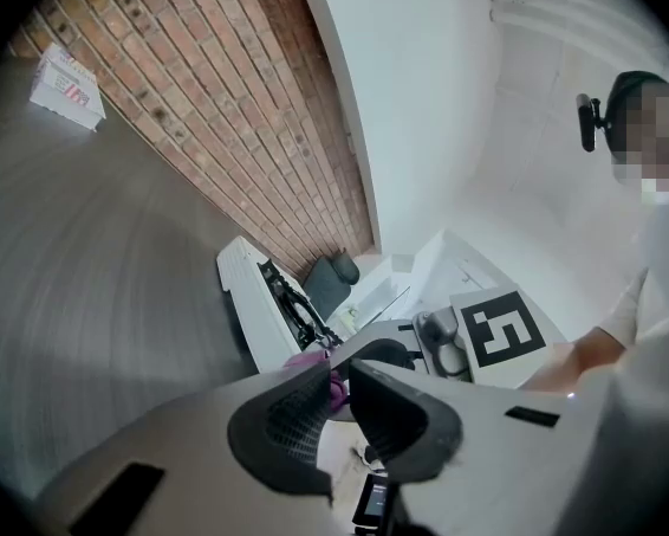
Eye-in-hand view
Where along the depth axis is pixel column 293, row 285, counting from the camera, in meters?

approx. 0.507 m

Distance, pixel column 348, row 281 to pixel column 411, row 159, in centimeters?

approx. 97.7 cm

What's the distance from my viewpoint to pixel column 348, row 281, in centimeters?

approx. 142.4 cm

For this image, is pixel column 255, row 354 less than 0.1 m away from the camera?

no

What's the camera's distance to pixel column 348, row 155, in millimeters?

approx. 862 mm

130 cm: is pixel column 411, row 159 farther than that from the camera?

no

